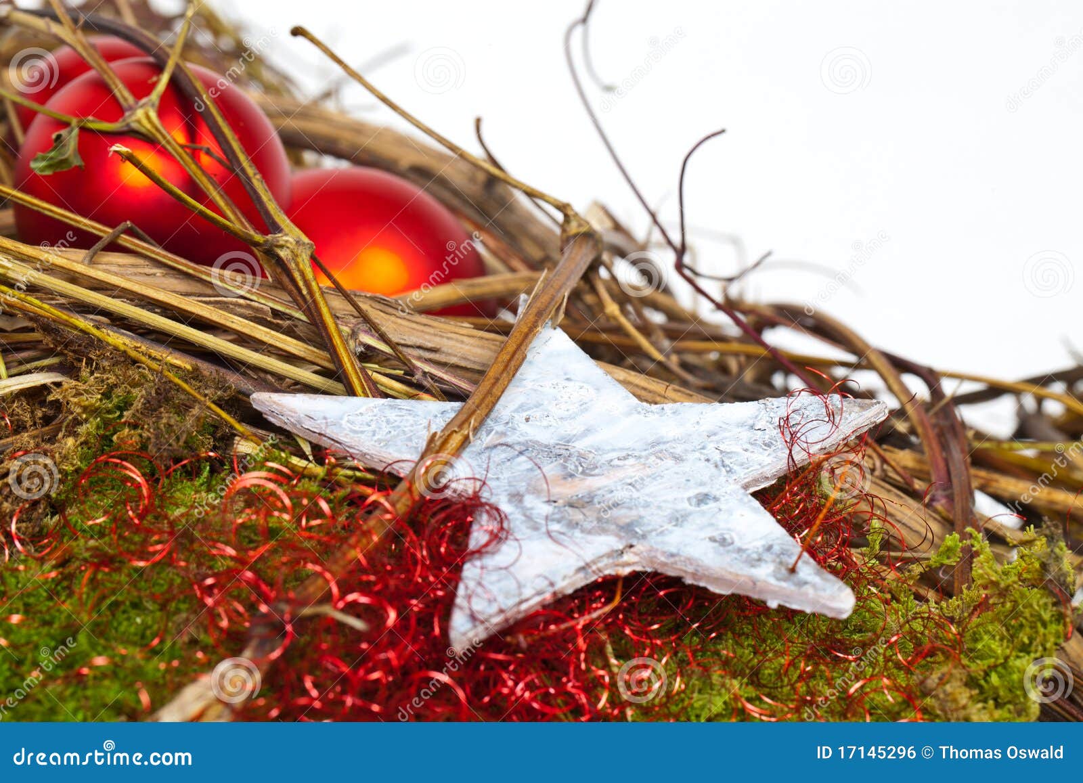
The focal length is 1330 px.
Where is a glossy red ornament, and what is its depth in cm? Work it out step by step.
Pixel: (127, 183)
Endpoints: (16, 174), (285, 155)
Apparent size = sqrt((285 - 16)^2 + (174 - 155)^2) = 270 px
Physical size ≈ 4.3 cm
Depth = focal length * physical size / apparent size = 1330 * 4.3 / 270 = 21.2 cm
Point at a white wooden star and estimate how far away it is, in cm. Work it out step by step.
Pixel: (604, 484)
Endpoints: (252, 402), (850, 593)
Apparent size = sqrt((850 - 252)^2 + (593 - 402)^2) = 628 px
Physical size ≈ 8.4 cm
Depth = focal length * physical size / apparent size = 1330 * 8.4 / 628 = 17.8 cm
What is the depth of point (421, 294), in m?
0.230
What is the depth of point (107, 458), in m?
0.185
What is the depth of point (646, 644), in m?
0.176
